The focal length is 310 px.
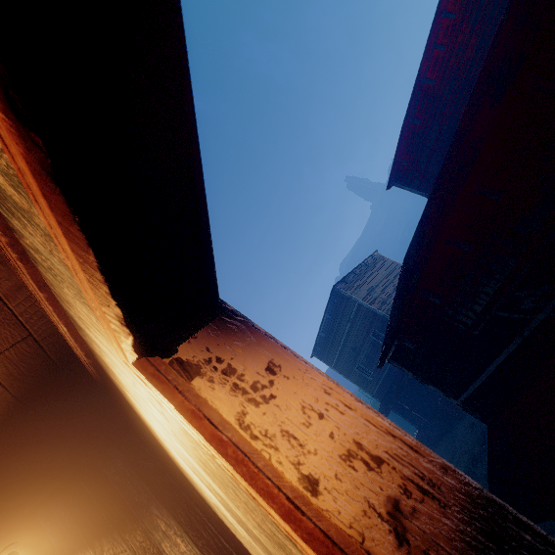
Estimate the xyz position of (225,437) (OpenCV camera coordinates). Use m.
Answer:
(-0.12, 0.36, 0.72)

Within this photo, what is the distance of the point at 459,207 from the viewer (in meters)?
5.39

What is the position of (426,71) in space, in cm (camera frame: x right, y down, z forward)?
(579, -796, 1177)

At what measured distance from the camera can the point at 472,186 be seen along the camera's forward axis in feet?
16.8

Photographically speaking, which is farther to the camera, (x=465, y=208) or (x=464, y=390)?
(x=464, y=390)

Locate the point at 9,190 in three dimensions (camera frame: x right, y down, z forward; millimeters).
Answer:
(-1024, -335, 1214)

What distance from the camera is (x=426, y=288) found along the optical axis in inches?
275

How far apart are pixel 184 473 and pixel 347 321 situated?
22.7 m

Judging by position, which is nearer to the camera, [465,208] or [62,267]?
[62,267]

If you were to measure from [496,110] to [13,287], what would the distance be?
613cm

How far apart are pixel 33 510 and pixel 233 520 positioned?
220 cm

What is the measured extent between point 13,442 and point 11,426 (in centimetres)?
22

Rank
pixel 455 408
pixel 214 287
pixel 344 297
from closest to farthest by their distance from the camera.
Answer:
1. pixel 214 287
2. pixel 455 408
3. pixel 344 297

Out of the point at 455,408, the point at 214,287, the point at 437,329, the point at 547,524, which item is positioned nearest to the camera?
the point at 214,287

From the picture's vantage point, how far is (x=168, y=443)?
8.30ft

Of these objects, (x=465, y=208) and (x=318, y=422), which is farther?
(x=465, y=208)

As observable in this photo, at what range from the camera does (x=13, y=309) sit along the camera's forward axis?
2.27 m

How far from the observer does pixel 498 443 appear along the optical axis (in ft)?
23.3

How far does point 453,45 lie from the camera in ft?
35.6

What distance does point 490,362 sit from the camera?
6.93 meters

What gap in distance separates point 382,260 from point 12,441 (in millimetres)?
28620

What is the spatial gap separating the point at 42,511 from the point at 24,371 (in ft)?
5.48

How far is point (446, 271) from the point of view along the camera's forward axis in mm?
6451
